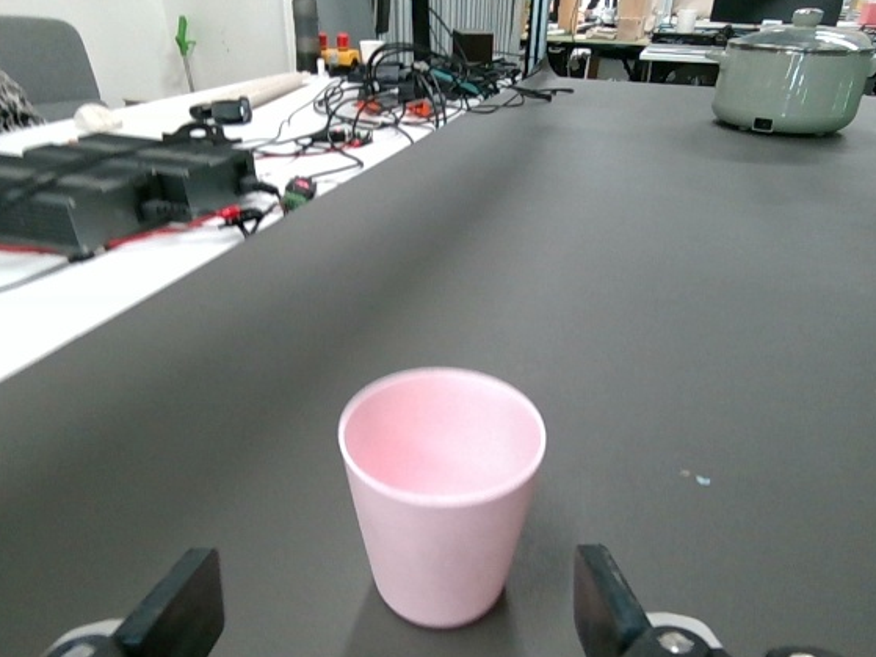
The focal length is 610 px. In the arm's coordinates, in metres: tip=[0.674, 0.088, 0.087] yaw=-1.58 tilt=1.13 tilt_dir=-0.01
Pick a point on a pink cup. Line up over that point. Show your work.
Pink cup: pixel (442, 446)
Spot straight below the gripper: below the picture
Gap right in the picture ~ 0.012 m
Gap up in the picture ~ 0.095 m
Picture right, in the arm's axes = (cos(yaw), sin(yaw)) = (cos(-1.58), sin(-1.58)) = (-0.009, -1.000)
Picture up, in the arm's axes = (-sin(yaw), cos(yaw)) = (1.000, -0.009)
Move = gap right * picture right + gap up * picture up = 0.012 * (-0.009, -1.000) + 0.095 * (1.000, -0.009) = (0.095, -0.013) m
Target = tip + move = (0.674, 0.088) + (0.095, -0.013) = (0.769, 0.075) m
Length of the move = sqrt(0.095**2 + (-0.013)**2) = 0.096 m
Lined up already (within 0.02 m)? 0.096 >= 0.02, so no
